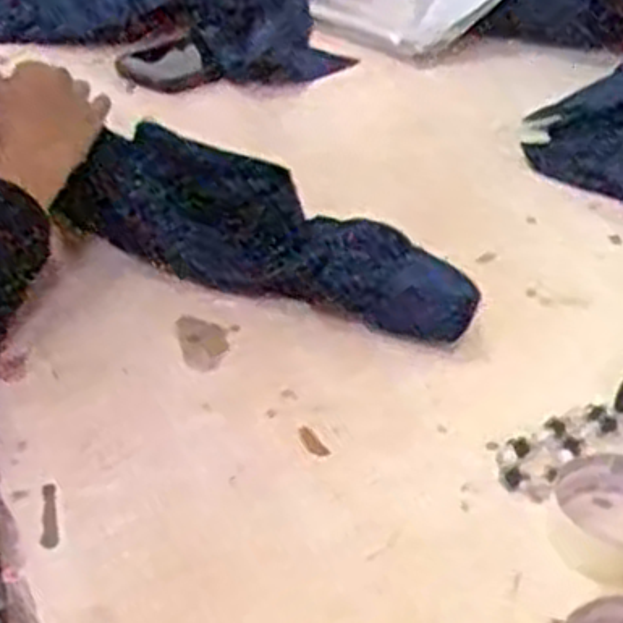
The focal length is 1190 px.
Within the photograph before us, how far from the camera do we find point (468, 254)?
0.90 m

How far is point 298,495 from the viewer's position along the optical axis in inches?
25.38

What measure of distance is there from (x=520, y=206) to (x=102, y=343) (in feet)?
1.32

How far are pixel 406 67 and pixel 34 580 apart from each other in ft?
2.65

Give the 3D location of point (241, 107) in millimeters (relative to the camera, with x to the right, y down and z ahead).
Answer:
(-64, -187, 1106)

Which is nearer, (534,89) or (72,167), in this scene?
(72,167)

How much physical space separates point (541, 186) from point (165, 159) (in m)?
0.35

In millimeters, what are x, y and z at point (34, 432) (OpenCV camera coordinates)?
(-155, 68, 672)

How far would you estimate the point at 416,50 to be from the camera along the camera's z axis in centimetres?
125.7

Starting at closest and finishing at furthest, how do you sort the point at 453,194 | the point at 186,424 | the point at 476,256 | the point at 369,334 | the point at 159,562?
the point at 159,562 < the point at 186,424 < the point at 369,334 < the point at 476,256 < the point at 453,194

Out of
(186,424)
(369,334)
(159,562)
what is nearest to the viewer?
(159,562)

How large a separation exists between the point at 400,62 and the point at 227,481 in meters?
0.71

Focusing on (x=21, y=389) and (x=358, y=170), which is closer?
(x=21, y=389)

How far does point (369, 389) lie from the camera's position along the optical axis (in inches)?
29.03

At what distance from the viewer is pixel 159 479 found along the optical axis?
25.25 inches

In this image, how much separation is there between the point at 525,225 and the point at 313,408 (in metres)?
0.32

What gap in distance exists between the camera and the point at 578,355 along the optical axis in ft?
2.51

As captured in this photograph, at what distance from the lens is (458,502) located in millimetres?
645

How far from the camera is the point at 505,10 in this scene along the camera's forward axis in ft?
4.23

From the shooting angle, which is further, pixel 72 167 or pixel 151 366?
pixel 72 167

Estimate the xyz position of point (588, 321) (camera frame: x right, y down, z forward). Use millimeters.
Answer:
(189, 7, 809)

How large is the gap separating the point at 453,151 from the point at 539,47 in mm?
256

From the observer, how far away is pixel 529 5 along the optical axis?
128.3cm
